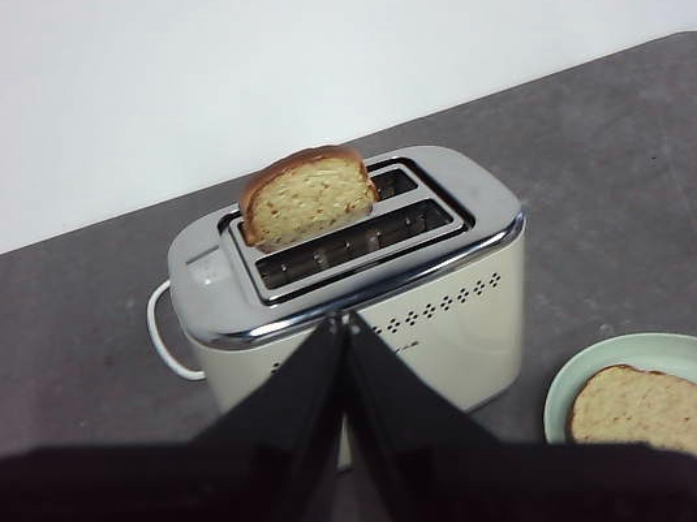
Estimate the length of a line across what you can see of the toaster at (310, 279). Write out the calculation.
True size: about 25.6 cm
Edges: (165, 280), (522, 278)
Apparent size = sqrt((522 - 165)^2 + (280 - 278)^2) = 357 px
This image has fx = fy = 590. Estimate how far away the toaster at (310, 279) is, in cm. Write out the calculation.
Depth = focal length * true size / apparent size = 590 * 25.6 / 357 = 42.3 cm
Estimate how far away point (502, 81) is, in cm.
97.5
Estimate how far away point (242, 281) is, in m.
0.399
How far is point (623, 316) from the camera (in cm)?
55.9
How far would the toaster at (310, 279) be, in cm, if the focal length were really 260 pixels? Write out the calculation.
Depth = focal length * true size / apparent size = 260 * 25.6 / 357 = 18.6 cm
